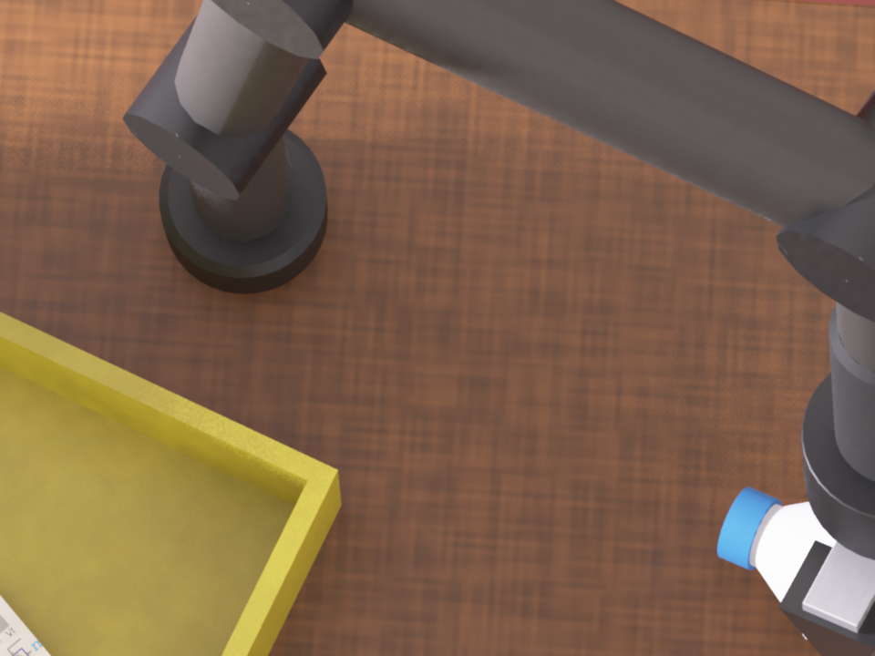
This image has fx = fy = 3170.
Q: In this picture, how far from the camera is the surface at <834, 114>?
Options: 52 centimetres | 28 centimetres | 97 centimetres
A: 97 centimetres
Q: Could you tell me how far apart the surface at <314, 69> and the surface at <183, 453> really are?
Options: 21 centimetres | 53 centimetres | 34 centimetres
A: 21 centimetres
Q: Estimate the distance from the camera to the surface at <234, 604>.
Options: 130 centimetres | 260 centimetres
A: 130 centimetres
Q: Estimate the camera's range to the surface at <286, 162>.
Options: 126 centimetres | 75 centimetres
A: 126 centimetres
Q: How far back from the lens is the surface at <183, 453>?
Options: 289 centimetres | 636 centimetres | 132 centimetres | 1398 centimetres
A: 132 centimetres
Q: Report the point-to-point distance between the surface at <234, 604> and the surface at <141, 623>.
Options: 6 centimetres | 2 centimetres | 4 centimetres
A: 4 centimetres
Q: I need to know: is the surface at <314, 69> over 300 centimetres from the camera?
Options: Yes | No
A: No
